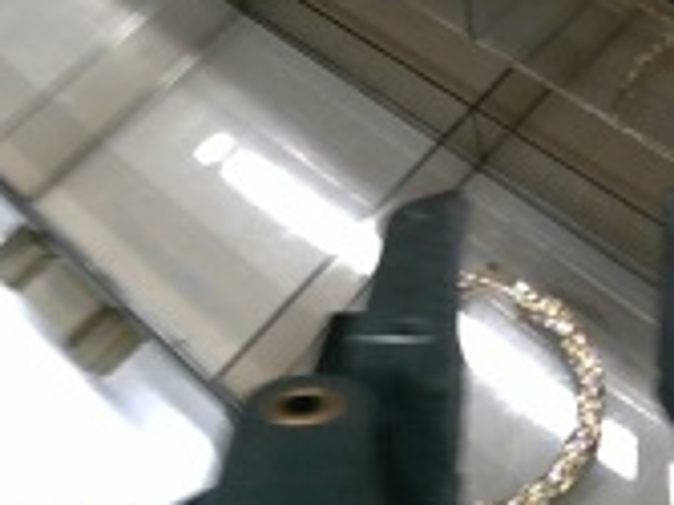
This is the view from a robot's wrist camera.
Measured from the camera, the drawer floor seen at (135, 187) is 19.2 centimetres away.
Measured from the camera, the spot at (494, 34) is 13.4 centimetres away.
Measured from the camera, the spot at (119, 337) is 15.5 centimetres away.
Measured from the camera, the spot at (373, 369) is 7.3 centimetres away.
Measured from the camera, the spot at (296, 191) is 18.2 centimetres away.
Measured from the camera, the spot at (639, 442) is 14.2 centimetres away.
